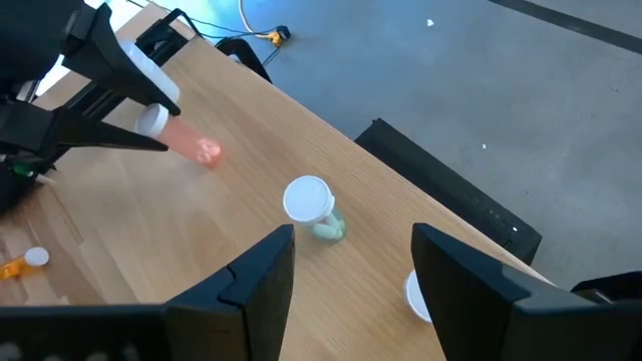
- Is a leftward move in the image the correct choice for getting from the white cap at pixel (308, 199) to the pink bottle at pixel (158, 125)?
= yes
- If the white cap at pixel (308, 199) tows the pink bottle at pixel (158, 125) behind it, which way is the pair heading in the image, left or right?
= right
